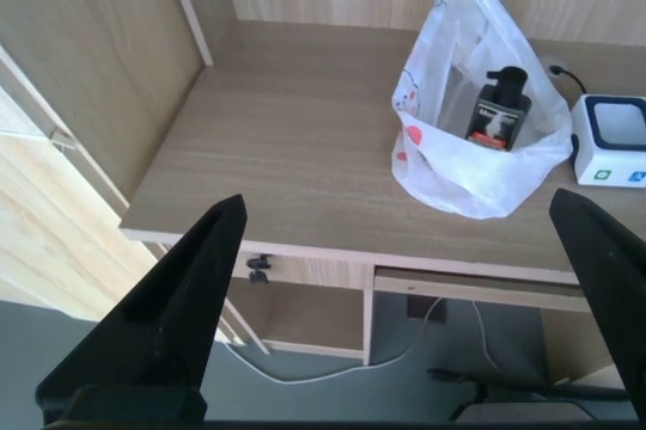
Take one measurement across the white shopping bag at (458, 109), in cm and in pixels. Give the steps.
Physical size ≈ 22.8 cm
Edges: (395, 109), (567, 109)
Size in the image = 567 − 395 = 172 px
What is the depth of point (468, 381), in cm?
101.1
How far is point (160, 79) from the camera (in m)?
0.550
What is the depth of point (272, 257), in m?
0.500
